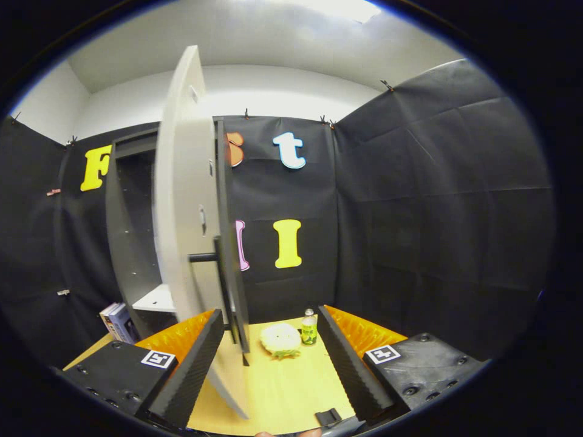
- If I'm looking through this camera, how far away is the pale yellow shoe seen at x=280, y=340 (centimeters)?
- Roughly 63 cm from the viewpoint.
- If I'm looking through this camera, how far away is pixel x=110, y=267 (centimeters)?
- Roughly 69 cm from the viewpoint.
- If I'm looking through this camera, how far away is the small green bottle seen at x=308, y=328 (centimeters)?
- Roughly 66 cm from the viewpoint.
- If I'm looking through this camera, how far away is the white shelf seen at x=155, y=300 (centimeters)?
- Roughly 49 cm from the viewpoint.
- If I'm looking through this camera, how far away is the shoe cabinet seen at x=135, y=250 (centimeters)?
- Roughly 53 cm from the viewpoint.
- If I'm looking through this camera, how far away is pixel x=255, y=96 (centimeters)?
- Roughly 101 cm from the viewpoint.
